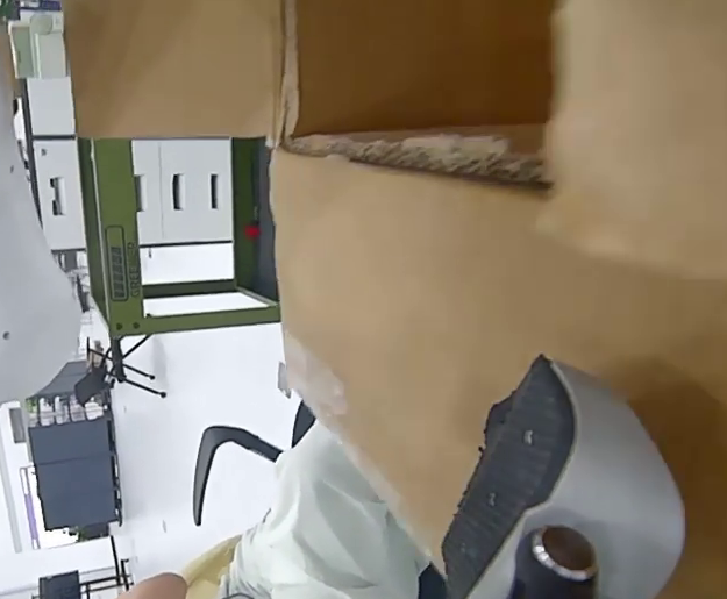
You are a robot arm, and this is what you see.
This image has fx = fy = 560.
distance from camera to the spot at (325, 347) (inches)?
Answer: The depth is 9.0 inches.
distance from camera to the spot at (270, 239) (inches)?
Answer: The depth is 43.2 inches.
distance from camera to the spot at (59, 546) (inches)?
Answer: The depth is 205.3 inches.
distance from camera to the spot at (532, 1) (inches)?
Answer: The depth is 11.3 inches.
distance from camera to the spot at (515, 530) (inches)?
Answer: The depth is 3.2 inches.
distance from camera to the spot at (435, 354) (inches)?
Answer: The depth is 6.3 inches.
